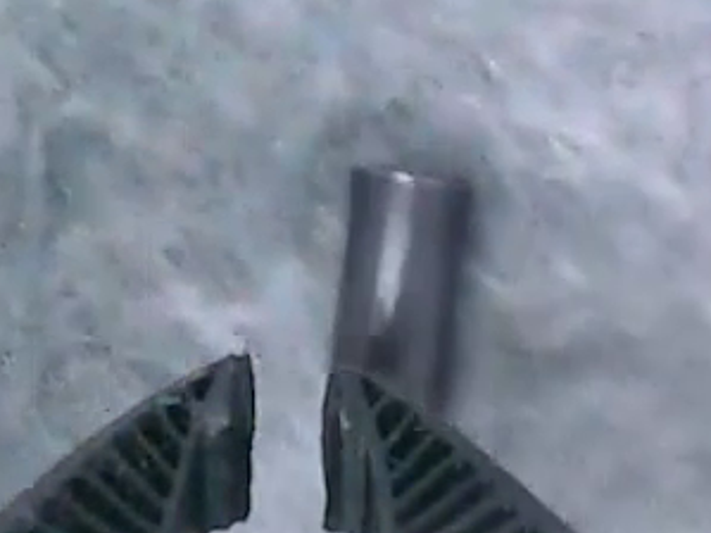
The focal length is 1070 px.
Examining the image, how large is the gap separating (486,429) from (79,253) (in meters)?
0.070

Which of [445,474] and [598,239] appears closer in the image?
[445,474]

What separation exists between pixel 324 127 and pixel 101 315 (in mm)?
46

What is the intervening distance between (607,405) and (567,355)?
1.0 cm

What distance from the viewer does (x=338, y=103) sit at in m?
0.165

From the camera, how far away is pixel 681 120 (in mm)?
167

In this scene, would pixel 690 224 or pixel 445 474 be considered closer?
pixel 445 474

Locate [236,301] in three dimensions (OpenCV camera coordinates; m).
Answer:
(-0.019, 0.005, 0.168)

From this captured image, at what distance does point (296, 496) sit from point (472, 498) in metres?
0.061

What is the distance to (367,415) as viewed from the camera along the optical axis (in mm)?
122

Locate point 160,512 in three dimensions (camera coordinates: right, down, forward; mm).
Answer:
(-18, 23, 102)

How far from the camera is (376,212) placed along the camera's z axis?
0.162 meters

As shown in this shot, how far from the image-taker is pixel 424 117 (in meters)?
0.166

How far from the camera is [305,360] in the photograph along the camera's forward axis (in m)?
0.169

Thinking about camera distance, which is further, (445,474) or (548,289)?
(548,289)

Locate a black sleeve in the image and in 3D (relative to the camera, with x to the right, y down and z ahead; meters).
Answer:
(398, 281), at (0.006, 0.002, 0.162)

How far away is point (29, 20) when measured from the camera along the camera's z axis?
0.164m

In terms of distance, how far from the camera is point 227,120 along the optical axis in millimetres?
165
